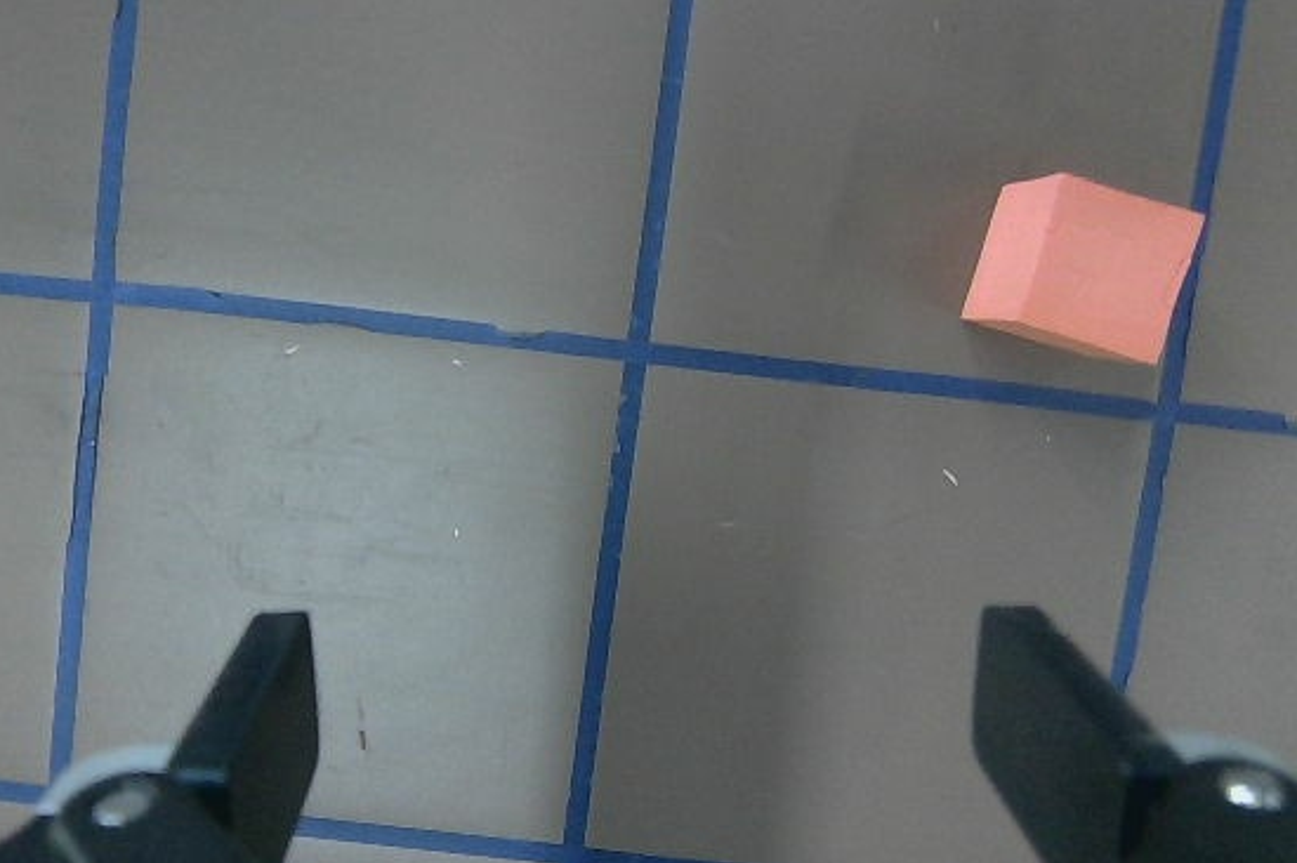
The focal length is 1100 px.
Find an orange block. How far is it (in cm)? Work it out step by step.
Position in the image: (1081, 267)
Edge pixels: (987, 238), (1177, 294)
Size in pixels = √((1177 - 987)² + (294 - 238)²) = 198 px
Actual size ≈ 7.9 cm
Distance from the camera = focal length · actual size / size in pixels = 1100 · 7.9 / 198 = 43.9 cm
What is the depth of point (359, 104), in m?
0.48
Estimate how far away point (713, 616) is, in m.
0.50
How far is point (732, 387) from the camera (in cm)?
49.5
